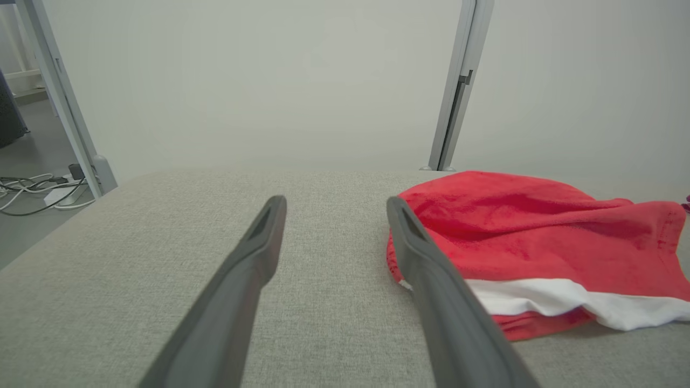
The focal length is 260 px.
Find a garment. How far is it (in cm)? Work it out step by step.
Position in the image: (564, 257)
Endpoints: (540, 179), (550, 333)
Apparent size = sqrt((550 - 540)^2 + (333 - 179)^2) = 154 px
Real size ≈ 12.5 cm
Depth = focal length * real size / apparent size = 260 * 12.5 / 154 = 21.1 cm
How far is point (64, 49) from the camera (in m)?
0.614
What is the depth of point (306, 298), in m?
0.218
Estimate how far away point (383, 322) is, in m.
0.201
